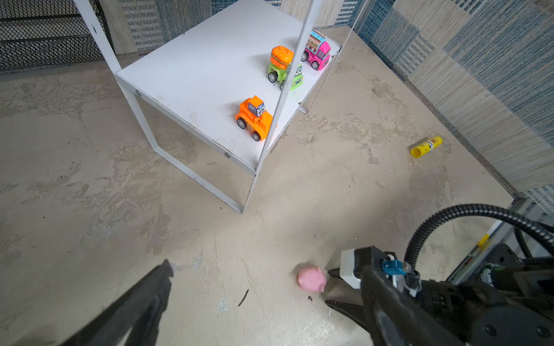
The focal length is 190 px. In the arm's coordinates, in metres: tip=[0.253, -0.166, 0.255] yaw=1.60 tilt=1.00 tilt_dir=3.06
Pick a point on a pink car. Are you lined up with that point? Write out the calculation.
Pink car: pixel (318, 48)
Going straight down, the gripper lands at: (237, 285)
Gap right in the image ~ 0.088 m
Gap up in the image ~ 0.277 m
Image right, in the arm's axes = (cos(yaw), sin(yaw)) = (cos(1.60), sin(1.60)) = (-0.029, 1.000)
Image up, in the arm's axes = (-sin(yaw), cos(yaw)) = (-1.000, -0.029)
Move = gap right * image right + gap up * image up = 0.088 * (-0.029, 1.000) + 0.277 * (-1.000, -0.029) = (-0.280, 0.080) m
Goal = tip + move = (0.253, -0.166) + (-0.280, 0.080) = (-0.027, -0.086) m
Distance to move = sqrt((-0.280)**2 + 0.080**2) = 0.291 m
Lined up (within 0.02 m)? 0.291 >= 0.02, so no
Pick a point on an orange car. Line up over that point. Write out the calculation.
Orange car: pixel (252, 118)
Going straight down, the gripper lands at: (237, 285)
Gap right in the image ~ -0.003 m
Gap up in the image ~ 0.144 m
Image right, in the arm's axes = (cos(yaw), sin(yaw)) = (cos(1.60), sin(1.60)) = (-0.029, 1.000)
Image up, in the arm's axes = (-sin(yaw), cos(yaw)) = (-1.000, -0.029)
Move = gap right * image right + gap up * image up = -0.003 * (-0.029, 1.000) + 0.144 * (-1.000, -0.029) = (-0.144, -0.007) m
Goal = tip + move = (0.253, -0.166) + (-0.144, -0.007) = (0.109, -0.173) m
Distance to move = sqrt((-0.144)**2 + (-0.007)**2) = 0.144 m
Lined up to begin with (within 0.02 m)? 0.144 >= 0.02, so no
